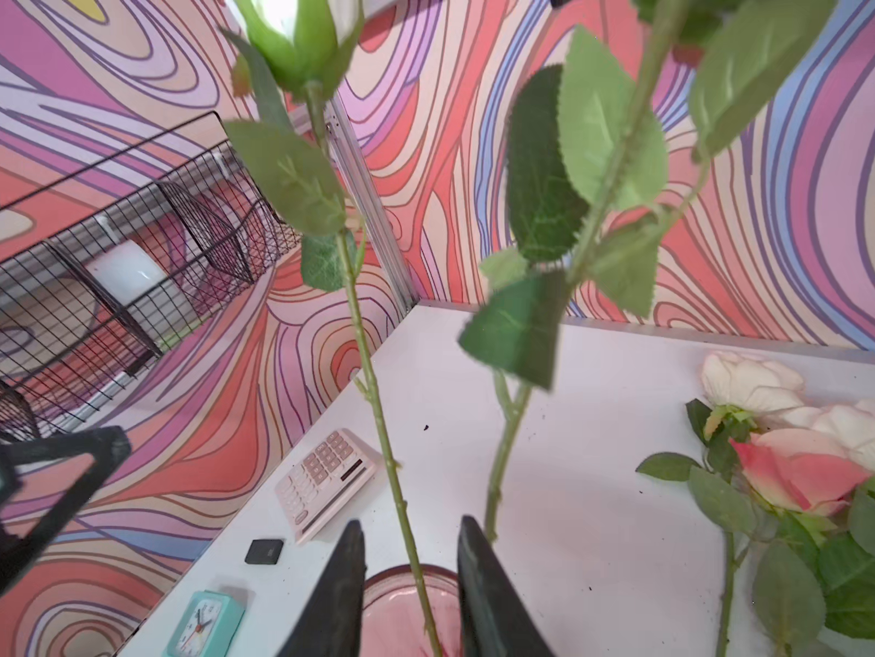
Suppose a haze effect is added that grows stronger toward the top of the picture; which of the small clock at (204, 623) or the calculator at (323, 483) looks hazier?
Answer:
The calculator
Suppose the image is a map with north at the top. Is the small clock at (204, 623) north of the calculator at (323, 483)?
Answer:
No
If a perception system reported the calculator at (323, 483)'s side relative to the gripper in the camera view without error, which side would it report, left or right?
Answer:
Left
Moving the small clock at (204, 623) away from the photo's centre by pushing: which side is the pusher on, left or right?
Answer:
Right
